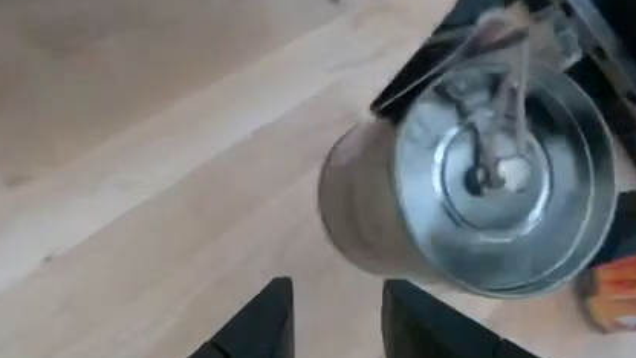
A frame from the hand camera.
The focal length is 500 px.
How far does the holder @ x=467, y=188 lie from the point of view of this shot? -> 16.6 centimetres
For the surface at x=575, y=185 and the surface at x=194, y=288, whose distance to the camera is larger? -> the surface at x=194, y=288
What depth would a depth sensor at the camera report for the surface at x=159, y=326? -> 29.5 centimetres
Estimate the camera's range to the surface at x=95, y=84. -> 32.2 centimetres
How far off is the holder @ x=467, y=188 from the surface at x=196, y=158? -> 21.9 centimetres
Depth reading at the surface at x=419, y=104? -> 16.7 centimetres
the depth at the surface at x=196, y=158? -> 33.9 centimetres
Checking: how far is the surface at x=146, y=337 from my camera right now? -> 28.9 centimetres
